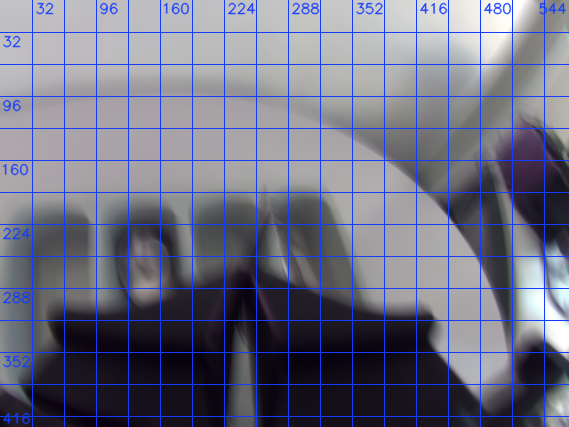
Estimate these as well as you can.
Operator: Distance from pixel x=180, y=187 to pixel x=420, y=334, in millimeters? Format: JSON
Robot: {"result_mm": 258}
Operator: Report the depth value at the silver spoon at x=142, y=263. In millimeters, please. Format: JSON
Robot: {"result_mm": 183}
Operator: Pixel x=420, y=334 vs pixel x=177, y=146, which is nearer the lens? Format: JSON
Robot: {"result": "pixel x=420, y=334"}
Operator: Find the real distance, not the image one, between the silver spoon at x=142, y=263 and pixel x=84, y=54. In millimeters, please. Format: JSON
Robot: {"result_mm": 313}
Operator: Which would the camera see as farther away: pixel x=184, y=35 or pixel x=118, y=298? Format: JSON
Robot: {"result": "pixel x=184, y=35"}
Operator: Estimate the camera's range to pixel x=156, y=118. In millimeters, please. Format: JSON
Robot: {"result_mm": 299}
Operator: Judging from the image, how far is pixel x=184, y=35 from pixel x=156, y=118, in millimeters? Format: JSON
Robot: {"result_mm": 130}
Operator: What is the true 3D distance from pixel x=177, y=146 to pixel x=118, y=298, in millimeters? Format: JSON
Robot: {"result_mm": 187}
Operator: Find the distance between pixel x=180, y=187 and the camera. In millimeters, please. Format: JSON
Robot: {"result_mm": 261}
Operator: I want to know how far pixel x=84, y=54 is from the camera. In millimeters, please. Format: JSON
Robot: {"result_mm": 247}
